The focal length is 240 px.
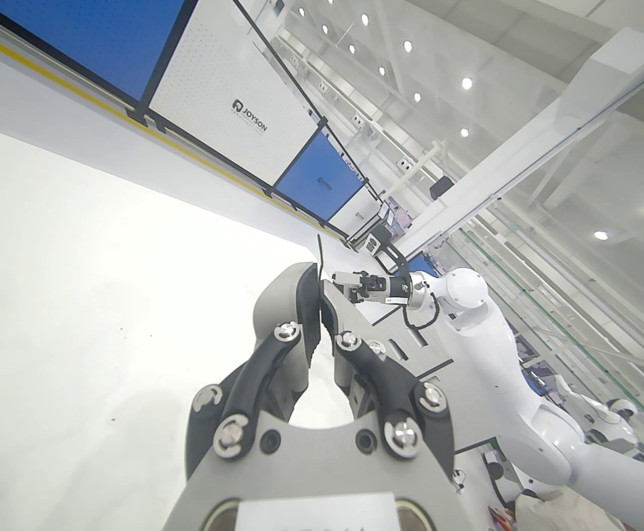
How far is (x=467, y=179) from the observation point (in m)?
3.177

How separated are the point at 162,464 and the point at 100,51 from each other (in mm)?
2342

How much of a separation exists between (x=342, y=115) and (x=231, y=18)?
4513 millimetres

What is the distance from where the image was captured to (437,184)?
3.591 metres

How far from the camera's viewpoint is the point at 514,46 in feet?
9.451

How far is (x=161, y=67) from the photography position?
4.970ft

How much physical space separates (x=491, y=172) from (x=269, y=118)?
2.913 m

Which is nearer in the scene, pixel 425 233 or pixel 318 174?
pixel 318 174

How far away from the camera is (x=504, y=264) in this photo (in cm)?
447.7

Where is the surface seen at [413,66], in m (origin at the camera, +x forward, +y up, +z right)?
(4.227, 4.050, 1.770)

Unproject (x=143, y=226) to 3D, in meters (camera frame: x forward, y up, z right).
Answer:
(0.357, 0.086, -0.279)

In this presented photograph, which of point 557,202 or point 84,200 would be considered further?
point 557,202

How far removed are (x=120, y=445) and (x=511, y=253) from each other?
567.3cm

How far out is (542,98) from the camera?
298.5 cm

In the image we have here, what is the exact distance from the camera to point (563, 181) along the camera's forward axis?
3.433 meters

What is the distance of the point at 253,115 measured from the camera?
1.922 m

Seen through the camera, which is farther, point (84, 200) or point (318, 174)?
point (318, 174)

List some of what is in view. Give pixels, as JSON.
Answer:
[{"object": "black zip tie", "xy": [321, 256]}]
